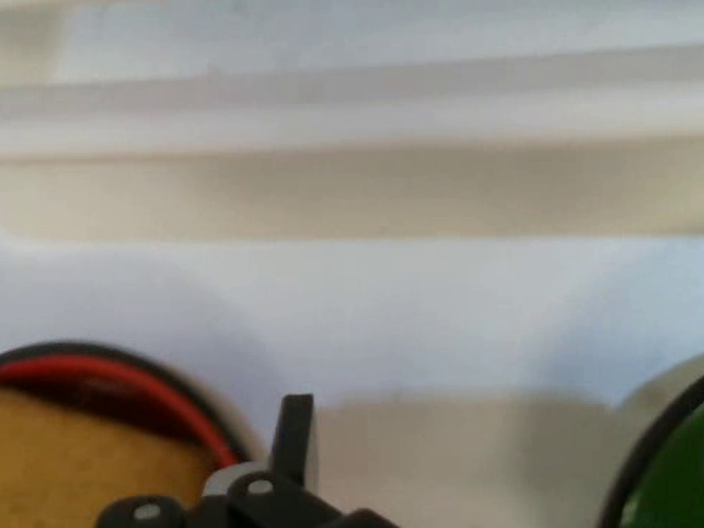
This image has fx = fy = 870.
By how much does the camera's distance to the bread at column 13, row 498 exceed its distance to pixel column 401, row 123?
~0.091 m
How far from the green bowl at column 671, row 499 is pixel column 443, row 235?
~0.116 m
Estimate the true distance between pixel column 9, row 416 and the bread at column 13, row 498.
~0.027 m
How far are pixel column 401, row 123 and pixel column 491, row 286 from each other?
~0.128 m
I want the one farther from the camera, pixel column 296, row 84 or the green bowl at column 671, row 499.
the green bowl at column 671, row 499
